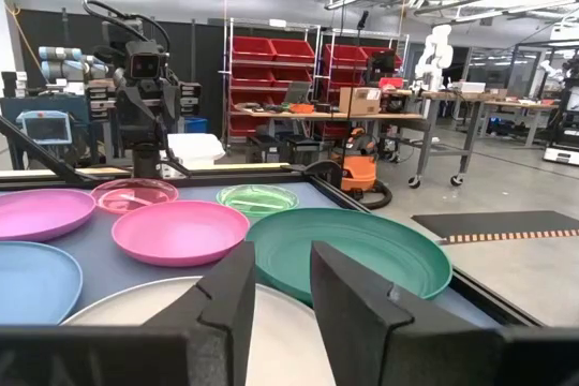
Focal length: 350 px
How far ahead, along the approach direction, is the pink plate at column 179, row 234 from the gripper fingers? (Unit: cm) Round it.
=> 37
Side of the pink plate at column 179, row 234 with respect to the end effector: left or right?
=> left
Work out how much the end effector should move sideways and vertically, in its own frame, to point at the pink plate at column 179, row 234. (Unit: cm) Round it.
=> left: 11, then down: 18
